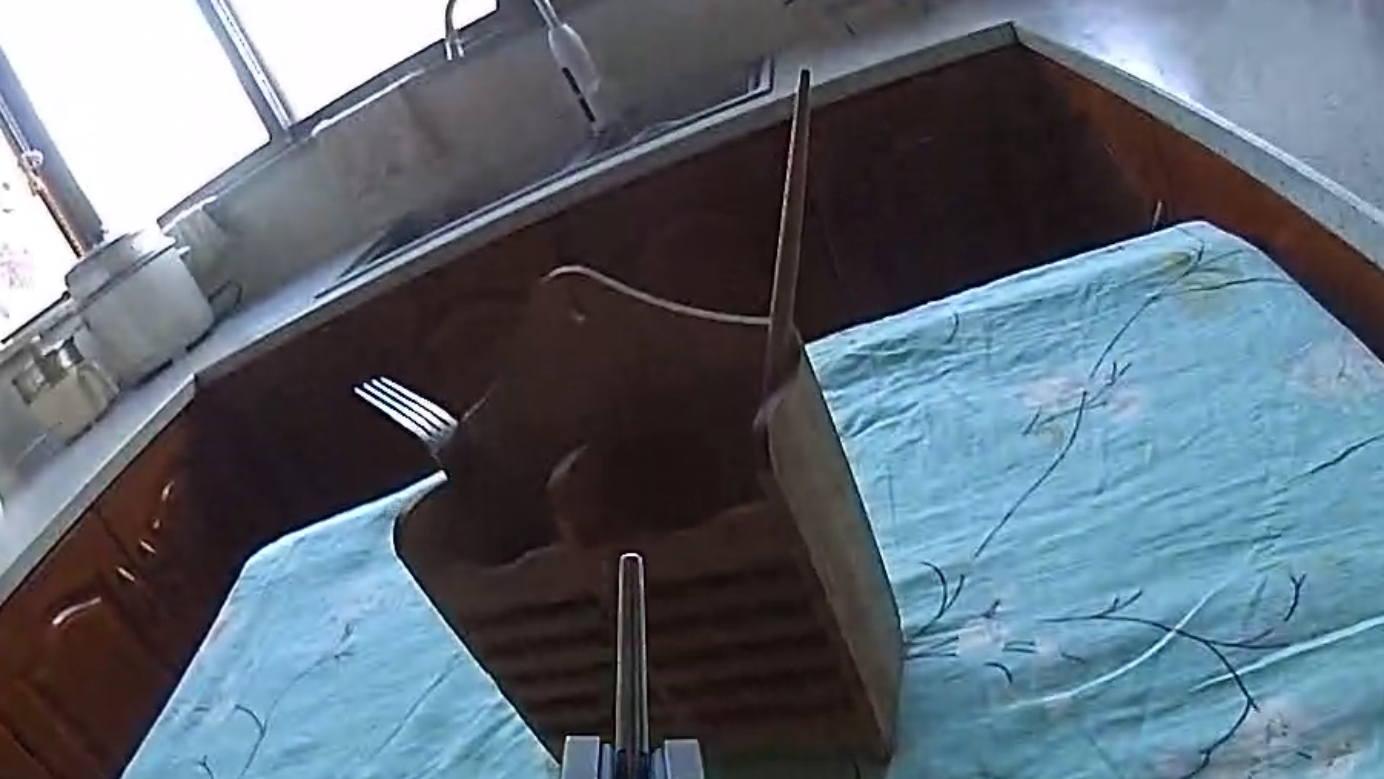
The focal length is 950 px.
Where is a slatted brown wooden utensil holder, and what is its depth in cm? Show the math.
Position in the image: (629, 426)
Endpoints: (410, 506), (834, 430)
Span in pixels = √((834 − 410)² + (506 − 430)²) = 431 px
Physical span ≈ 15.1 cm
Distance = focal length × physical span ÷ span in pixels = 950 × 15.1 ÷ 431 = 33.3 cm
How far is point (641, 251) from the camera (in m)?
1.29
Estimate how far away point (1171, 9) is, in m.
0.78
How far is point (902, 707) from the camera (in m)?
0.34
